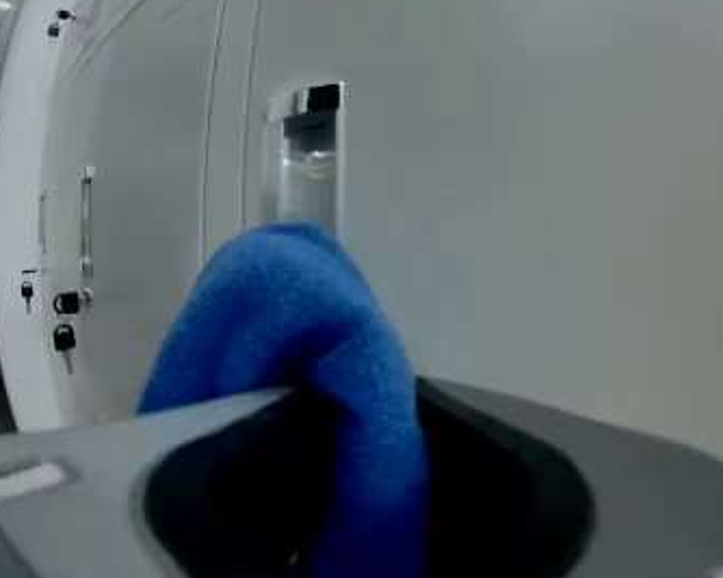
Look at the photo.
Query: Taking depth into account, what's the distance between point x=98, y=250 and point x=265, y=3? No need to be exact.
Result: 0.27 m
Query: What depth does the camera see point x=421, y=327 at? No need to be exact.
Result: 0.11 m
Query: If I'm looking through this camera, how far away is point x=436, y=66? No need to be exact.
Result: 0.09 m
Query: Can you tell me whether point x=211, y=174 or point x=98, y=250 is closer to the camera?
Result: point x=211, y=174
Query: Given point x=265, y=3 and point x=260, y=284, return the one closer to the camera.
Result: point x=260, y=284
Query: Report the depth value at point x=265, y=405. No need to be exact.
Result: 0.08 m
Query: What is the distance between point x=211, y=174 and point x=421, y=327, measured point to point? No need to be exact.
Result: 0.13 m
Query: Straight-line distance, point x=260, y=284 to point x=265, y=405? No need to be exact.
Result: 0.03 m
